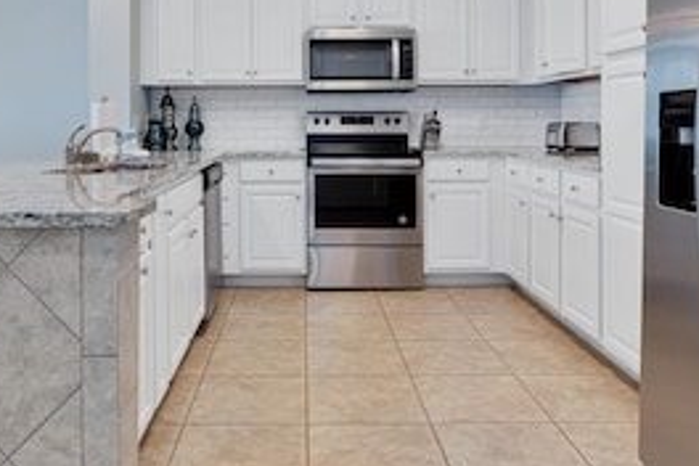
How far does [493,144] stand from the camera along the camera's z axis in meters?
5.35

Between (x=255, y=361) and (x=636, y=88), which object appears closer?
(x=636, y=88)

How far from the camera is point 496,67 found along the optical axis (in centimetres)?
500

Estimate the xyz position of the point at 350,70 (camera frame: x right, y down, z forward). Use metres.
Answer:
(0.00, -1.15, 4.89)

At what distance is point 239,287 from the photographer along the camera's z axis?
494 centimetres

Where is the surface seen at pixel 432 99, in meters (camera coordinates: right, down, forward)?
(0.60, -1.01, 5.29)

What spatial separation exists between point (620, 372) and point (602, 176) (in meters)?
0.87

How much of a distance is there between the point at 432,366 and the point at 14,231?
2260mm

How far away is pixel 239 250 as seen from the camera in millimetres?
4795

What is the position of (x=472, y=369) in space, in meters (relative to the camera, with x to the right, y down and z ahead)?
(0.54, 0.59, 3.44)

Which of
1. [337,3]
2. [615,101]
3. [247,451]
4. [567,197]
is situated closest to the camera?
[247,451]

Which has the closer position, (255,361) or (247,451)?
(247,451)

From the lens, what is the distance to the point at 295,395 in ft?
10.1

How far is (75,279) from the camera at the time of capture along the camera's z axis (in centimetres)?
162

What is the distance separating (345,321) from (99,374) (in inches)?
101

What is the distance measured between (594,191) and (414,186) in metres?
1.52

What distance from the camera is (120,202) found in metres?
1.77

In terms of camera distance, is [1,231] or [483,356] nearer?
[1,231]

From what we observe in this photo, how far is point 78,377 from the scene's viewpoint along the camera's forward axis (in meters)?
1.65

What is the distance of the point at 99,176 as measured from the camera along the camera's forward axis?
9.03 feet

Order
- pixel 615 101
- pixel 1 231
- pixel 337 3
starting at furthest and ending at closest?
pixel 337 3
pixel 615 101
pixel 1 231

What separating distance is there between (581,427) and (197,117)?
3.39 m

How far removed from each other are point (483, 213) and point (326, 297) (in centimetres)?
118
